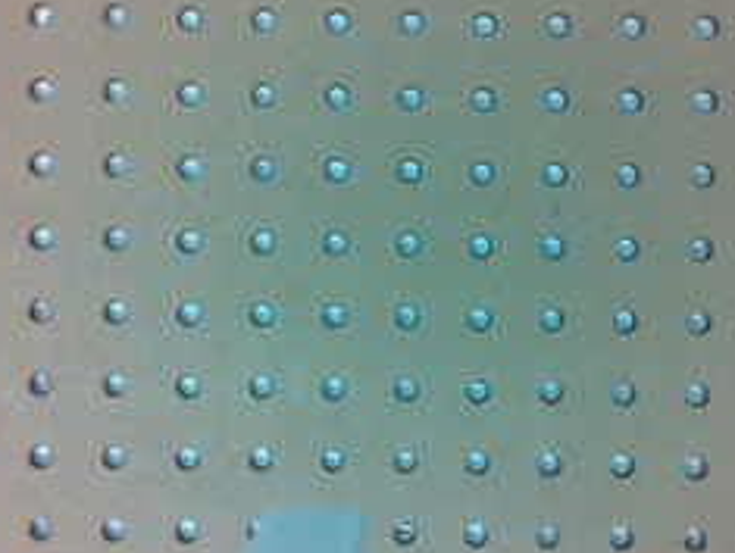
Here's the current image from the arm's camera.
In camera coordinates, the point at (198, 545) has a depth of 13.3 inches.
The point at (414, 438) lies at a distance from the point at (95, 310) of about 4.7 inches.
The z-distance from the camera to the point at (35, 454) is 13.4 inches.
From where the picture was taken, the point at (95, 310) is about 13.3 inches away.
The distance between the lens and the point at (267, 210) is 13.2 inches.
